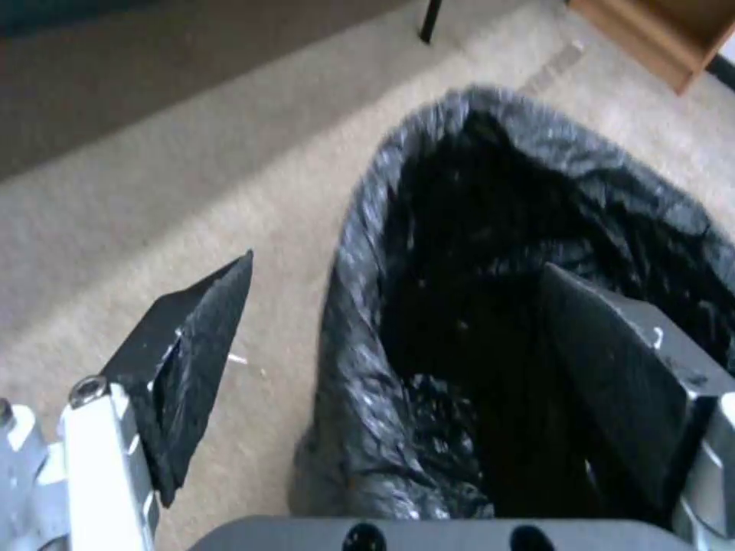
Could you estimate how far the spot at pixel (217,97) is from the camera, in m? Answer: 0.565 meters
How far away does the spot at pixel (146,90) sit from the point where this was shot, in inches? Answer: 20.9 inches
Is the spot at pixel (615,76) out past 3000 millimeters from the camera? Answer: No
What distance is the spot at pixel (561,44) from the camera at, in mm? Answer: 1048 millimeters
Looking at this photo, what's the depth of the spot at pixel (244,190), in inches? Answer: 19.8 inches
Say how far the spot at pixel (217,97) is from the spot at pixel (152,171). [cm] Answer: 14.4 centimeters
